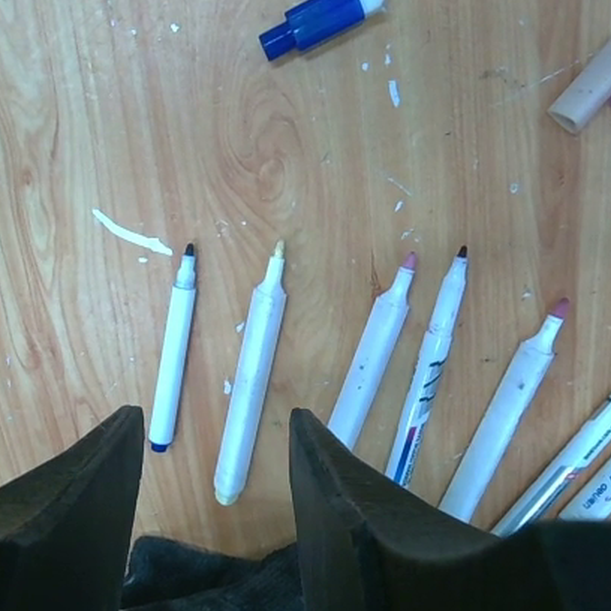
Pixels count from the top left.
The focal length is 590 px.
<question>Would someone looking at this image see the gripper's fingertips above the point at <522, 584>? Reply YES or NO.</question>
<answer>YES.</answer>
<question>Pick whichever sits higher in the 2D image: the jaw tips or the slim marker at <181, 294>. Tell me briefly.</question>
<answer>The slim marker at <181, 294> is higher in the 2D image.</answer>
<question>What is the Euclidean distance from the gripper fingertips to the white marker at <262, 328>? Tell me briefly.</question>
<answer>Something like 3.1 inches.</answer>
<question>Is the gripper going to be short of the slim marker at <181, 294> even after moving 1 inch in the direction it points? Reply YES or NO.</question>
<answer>YES</answer>
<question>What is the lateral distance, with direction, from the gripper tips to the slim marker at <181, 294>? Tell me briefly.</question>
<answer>Looks like 0.6 inches left.</answer>
